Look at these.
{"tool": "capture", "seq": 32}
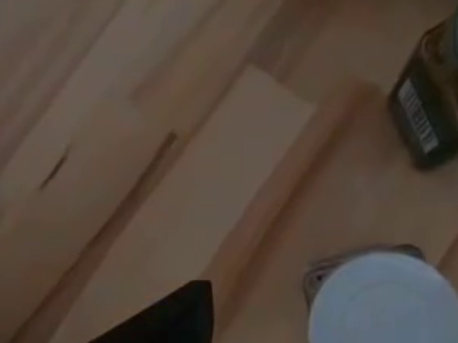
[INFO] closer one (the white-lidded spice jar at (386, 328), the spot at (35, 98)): the white-lidded spice jar at (386, 328)
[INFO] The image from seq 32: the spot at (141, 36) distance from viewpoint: 278 mm
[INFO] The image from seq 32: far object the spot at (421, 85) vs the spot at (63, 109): the spot at (63, 109)
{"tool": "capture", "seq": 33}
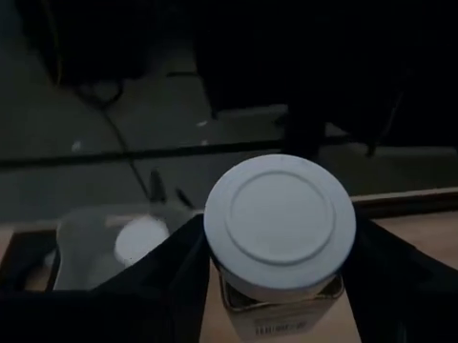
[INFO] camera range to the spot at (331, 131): 1884 mm
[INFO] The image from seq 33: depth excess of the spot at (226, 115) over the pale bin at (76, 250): 1686 mm
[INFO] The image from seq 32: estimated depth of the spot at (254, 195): 257 mm
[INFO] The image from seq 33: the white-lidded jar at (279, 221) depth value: 88 mm
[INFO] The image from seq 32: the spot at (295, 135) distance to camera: 258 mm
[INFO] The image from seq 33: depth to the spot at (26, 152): 1801 mm
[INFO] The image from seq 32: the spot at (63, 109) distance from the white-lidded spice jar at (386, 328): 208 mm
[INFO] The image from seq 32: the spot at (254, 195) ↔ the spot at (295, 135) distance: 37 mm
